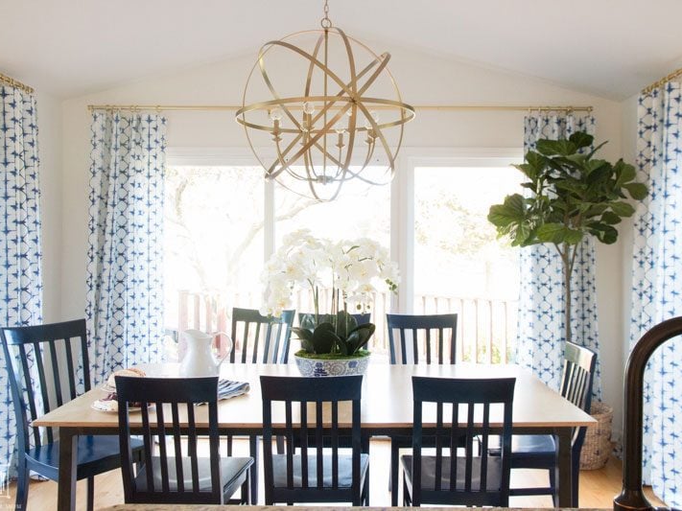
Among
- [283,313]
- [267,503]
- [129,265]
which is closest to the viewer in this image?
[267,503]

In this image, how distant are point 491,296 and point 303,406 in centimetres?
279

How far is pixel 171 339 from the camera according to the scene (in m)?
4.62

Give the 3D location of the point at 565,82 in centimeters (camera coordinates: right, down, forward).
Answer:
(157, -120, 425)

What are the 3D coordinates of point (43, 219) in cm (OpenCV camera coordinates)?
(-205, -25, 421)

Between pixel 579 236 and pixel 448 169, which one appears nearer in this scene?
pixel 579 236

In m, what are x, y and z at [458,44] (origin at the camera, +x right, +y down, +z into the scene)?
(0.78, -1.40, 4.04)

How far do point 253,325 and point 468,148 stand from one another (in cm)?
215

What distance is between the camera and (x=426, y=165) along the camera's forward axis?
4.49m

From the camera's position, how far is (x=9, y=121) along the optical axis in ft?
11.8

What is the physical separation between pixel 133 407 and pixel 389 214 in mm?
2572

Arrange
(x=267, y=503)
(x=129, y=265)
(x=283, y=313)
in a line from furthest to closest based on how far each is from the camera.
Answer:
(x=129, y=265)
(x=283, y=313)
(x=267, y=503)

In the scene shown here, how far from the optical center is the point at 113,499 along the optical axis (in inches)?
134

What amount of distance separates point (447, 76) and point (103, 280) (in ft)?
9.34

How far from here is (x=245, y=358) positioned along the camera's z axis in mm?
3502

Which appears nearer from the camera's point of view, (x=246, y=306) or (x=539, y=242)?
(x=539, y=242)

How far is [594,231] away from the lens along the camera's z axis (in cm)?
384

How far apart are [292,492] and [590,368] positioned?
1.35 m

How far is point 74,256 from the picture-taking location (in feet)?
14.7

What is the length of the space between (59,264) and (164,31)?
1.87 meters

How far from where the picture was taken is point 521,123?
4.40 meters

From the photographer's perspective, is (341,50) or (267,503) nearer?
(267,503)

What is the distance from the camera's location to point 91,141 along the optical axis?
4.35 metres
